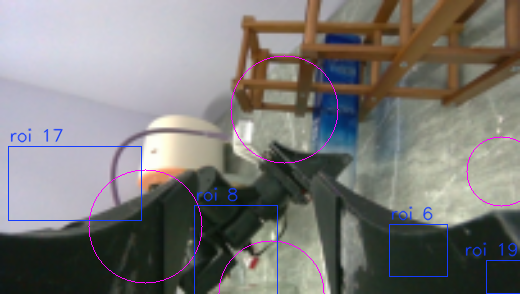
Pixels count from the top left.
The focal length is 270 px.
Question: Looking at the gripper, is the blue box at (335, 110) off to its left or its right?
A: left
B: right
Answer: B

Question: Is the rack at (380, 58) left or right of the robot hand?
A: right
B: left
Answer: A

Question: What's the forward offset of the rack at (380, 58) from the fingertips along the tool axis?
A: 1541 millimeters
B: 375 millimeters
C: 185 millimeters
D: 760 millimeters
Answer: C

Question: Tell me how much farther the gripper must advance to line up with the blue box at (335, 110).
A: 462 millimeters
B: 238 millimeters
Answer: B

